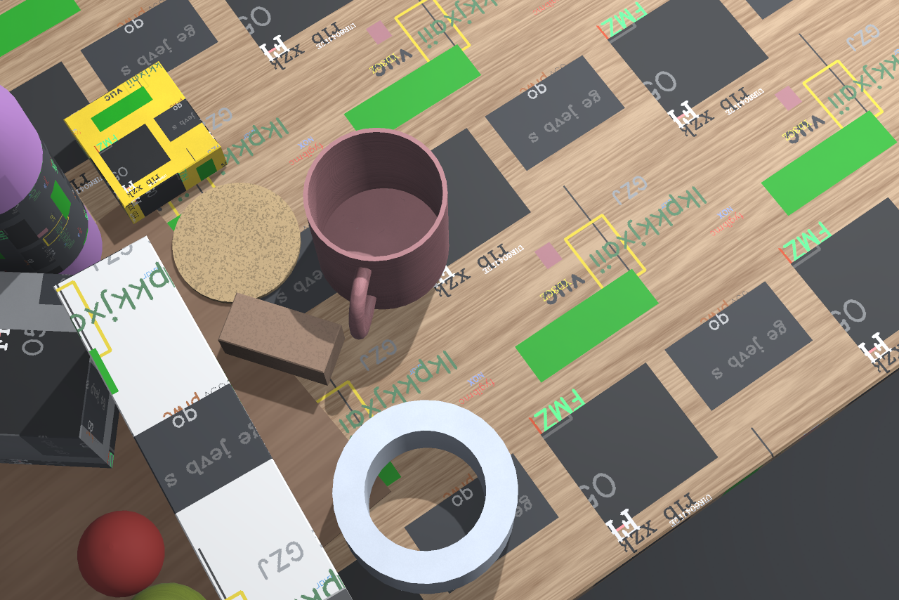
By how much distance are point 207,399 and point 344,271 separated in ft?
0.594

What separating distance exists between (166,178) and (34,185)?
5.55 inches

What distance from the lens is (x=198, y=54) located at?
105.1 cm

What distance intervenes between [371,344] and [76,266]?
0.670 feet

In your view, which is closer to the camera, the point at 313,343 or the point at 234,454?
the point at 234,454

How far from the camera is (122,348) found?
78.5 centimetres

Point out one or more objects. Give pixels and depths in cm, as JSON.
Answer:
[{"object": "coaster", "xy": [236, 242], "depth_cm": 99.7}, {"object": "box", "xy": [146, 142], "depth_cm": 99.2}]

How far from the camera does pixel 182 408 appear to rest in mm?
774

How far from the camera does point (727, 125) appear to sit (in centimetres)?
102.9

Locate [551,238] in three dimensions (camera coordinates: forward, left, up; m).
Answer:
(1.002, -0.071, 0.043)

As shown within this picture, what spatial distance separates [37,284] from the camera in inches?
35.50

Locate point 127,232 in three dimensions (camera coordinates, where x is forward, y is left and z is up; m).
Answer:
(1.004, 0.225, 0.047)

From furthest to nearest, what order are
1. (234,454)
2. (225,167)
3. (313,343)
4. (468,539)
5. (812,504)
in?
(812,504) > (225,167) > (313,343) > (468,539) > (234,454)

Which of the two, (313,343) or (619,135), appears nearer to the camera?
(313,343)

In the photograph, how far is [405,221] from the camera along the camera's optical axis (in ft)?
3.288

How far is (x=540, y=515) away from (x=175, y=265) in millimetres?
304

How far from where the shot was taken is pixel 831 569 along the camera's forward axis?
1827 mm

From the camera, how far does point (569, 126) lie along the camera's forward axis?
3.378 feet
